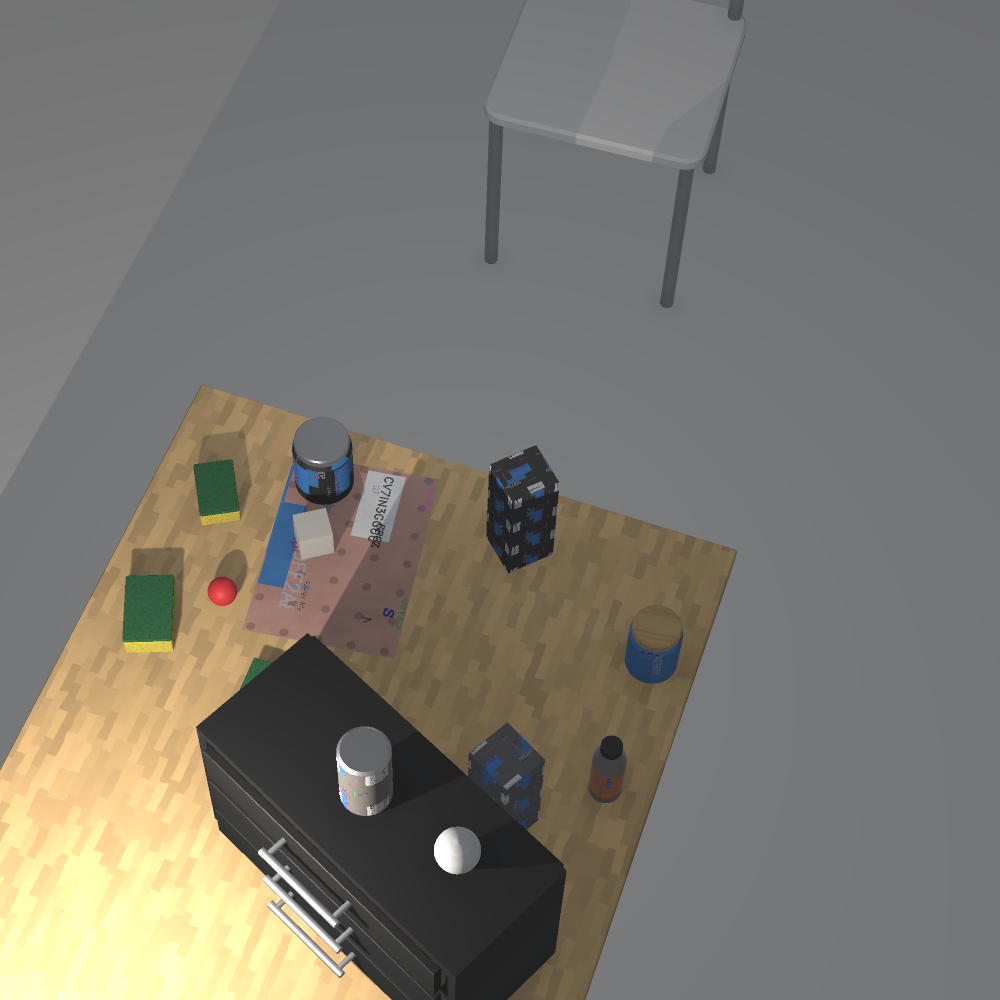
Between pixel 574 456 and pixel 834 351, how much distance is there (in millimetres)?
601

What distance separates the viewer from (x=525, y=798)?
284.6 cm

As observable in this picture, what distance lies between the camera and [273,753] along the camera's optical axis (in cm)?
268.9

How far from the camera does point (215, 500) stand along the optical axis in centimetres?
317.9

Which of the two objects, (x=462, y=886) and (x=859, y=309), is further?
(x=859, y=309)

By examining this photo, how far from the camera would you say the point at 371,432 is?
168.16 inches

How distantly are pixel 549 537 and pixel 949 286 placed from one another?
170.1cm

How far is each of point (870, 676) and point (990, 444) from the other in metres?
0.599

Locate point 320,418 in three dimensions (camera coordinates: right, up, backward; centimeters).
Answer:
(-26.4, 12.0, -316.0)

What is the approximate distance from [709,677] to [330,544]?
1094 millimetres

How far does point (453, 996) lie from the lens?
2.601 metres

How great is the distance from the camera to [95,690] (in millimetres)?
3042

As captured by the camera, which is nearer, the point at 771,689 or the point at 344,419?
the point at 771,689

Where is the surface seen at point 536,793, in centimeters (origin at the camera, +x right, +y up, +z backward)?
(4.9, -39.1, -286.6)

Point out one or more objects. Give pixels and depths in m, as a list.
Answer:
- ball [457, 850]: 2.568 m
- box [522, 508]: 3.024 m

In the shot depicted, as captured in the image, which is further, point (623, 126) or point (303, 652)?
point (623, 126)

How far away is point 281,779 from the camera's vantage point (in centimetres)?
267.1

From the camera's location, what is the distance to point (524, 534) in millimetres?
3089
